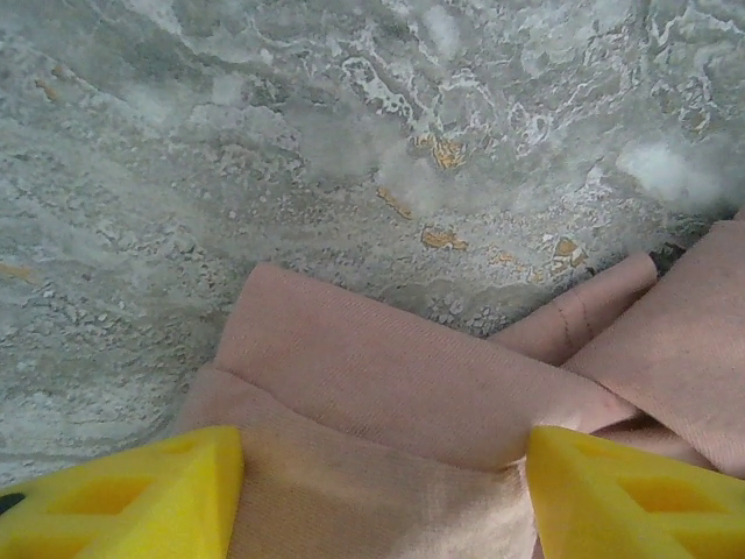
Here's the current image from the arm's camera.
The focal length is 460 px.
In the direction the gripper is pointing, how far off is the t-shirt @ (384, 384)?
It's 0.7 cm.
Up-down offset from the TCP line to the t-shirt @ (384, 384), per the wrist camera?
Looks like 1.2 cm up.
